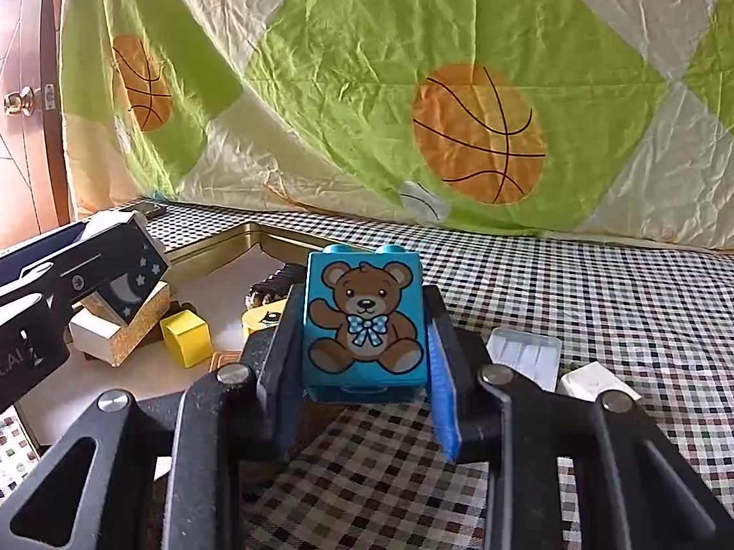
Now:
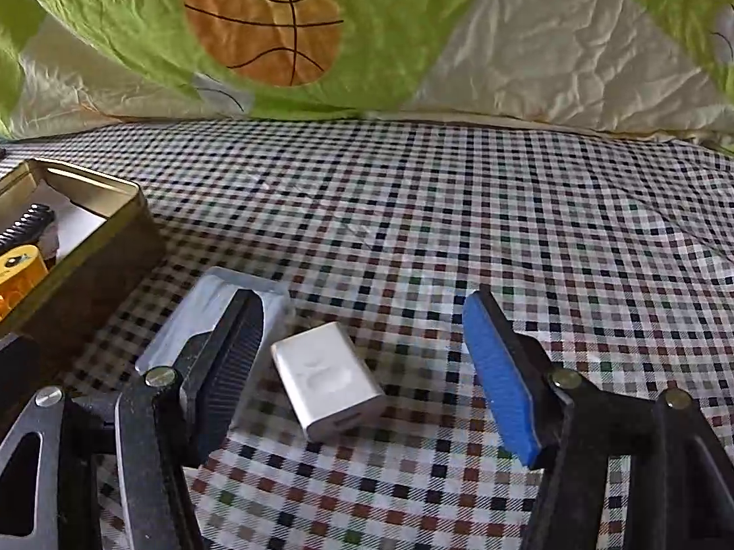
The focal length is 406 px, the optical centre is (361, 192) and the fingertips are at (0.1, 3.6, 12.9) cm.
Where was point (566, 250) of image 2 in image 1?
[706, 326]
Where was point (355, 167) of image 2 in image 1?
[551, 272]
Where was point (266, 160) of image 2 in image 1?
[476, 261]
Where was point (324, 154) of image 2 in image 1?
[522, 261]
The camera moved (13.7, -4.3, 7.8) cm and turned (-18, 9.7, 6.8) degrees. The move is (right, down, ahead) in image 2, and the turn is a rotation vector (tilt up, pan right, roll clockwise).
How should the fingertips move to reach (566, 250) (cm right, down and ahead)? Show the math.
In image 1: (706, 326)
Lens distortion: too large to triangulate
Estimated depth: about 24.4 cm
Right of the camera: about 13.7 cm
Down from the camera: about 3.9 cm
From the fingertips = (right, down, depth) - fingertips = (13.7, 3.9, 24.4) - (0.1, 3.6, 12.9) = (13.6, 0.3, 11.5) cm
Would closing now pinch that exact spot? no
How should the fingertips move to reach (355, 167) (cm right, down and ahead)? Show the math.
In image 1: (551, 272)
Lens distortion: too large to triangulate
Estimated depth: about 34.3 cm
Right of the camera = (x - centre x) * depth / focal length = (355 - 361) * 34.3 / 406 = -0.5 cm
Down from the camera = (y - centre y) * depth / focal length = (167 - 192) * 34.3 / 406 = -2.1 cm
From the fingertips = (right, down, depth) - fingertips = (-0.5, -2.1, 34.3) - (0.1, 3.6, 12.9) = (-0.6, -5.7, 21.4) cm
Would closing now pinch that exact spot? no
